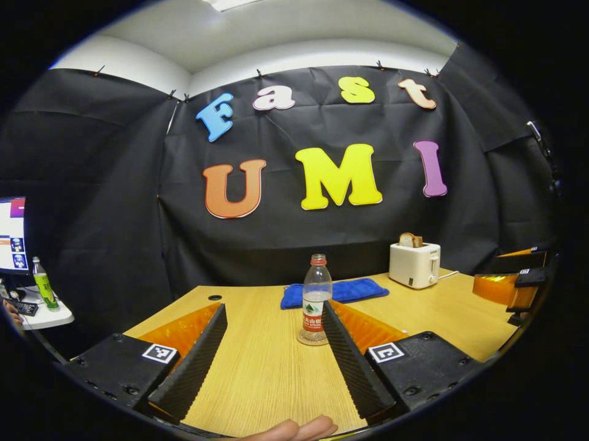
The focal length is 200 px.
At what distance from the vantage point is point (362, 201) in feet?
2.42

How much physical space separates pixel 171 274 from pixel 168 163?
2.052 ft

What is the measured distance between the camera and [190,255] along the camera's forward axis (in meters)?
0.78

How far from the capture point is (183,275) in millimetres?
766

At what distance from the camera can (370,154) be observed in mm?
749

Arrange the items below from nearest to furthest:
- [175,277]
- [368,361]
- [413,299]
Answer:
[368,361], [413,299], [175,277]

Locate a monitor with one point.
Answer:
(3, 235)

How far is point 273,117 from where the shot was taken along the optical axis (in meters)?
0.82

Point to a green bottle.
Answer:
[45,290]

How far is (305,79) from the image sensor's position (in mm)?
828

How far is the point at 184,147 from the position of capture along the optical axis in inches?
32.82

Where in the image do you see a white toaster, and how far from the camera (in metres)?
(415, 264), 0.528 metres

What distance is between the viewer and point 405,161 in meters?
0.72

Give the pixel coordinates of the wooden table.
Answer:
[254,379]

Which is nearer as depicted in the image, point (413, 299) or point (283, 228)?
point (413, 299)

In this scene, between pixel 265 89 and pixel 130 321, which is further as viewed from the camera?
pixel 265 89

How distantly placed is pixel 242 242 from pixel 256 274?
156 millimetres

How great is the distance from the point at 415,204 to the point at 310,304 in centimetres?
66.2

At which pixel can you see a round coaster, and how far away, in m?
(310,340), 0.324 m

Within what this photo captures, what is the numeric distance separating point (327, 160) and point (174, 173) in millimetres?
717

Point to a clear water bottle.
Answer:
(315, 299)

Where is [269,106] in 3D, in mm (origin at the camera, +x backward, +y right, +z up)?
(-830, -112, 653)

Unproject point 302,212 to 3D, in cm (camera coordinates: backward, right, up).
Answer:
(-74.9, 3.2, 3.6)
